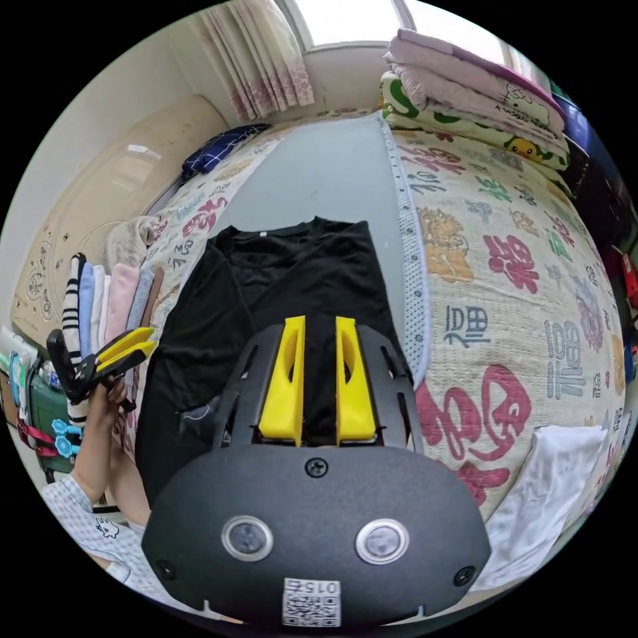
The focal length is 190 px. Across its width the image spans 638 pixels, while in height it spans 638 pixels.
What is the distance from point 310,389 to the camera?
19.3cm

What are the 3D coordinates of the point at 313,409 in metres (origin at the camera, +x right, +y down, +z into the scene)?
(-0.005, 0.089, 0.184)

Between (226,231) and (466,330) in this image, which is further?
(226,231)

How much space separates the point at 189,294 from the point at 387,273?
13.04 inches

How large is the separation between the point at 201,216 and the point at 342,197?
1.404ft

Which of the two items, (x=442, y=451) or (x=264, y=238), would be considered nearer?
(x=442, y=451)

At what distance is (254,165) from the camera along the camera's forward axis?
1.639 feet

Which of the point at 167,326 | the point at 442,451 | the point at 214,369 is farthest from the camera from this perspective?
the point at 167,326

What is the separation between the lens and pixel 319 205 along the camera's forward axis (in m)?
0.31

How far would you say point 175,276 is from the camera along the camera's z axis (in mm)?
389

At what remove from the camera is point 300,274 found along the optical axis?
0.25 m

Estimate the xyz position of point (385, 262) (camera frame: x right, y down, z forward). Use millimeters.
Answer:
(91, -83, 237)

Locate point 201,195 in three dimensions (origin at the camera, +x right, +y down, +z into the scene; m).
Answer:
(-0.426, -0.469, 0.513)

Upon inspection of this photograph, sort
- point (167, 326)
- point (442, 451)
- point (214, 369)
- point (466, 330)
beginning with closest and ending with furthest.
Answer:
1. point (442, 451)
2. point (466, 330)
3. point (214, 369)
4. point (167, 326)

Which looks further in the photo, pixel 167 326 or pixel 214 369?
pixel 167 326

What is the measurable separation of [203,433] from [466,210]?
56.0 centimetres

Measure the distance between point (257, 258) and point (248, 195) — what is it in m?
0.27

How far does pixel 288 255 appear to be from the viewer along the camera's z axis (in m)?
0.27

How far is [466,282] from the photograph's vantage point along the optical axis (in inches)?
8.34

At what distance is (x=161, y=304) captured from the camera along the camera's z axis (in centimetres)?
36.5

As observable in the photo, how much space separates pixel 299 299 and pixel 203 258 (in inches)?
8.75

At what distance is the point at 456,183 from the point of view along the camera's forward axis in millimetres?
272

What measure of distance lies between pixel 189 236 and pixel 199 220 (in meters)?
0.06
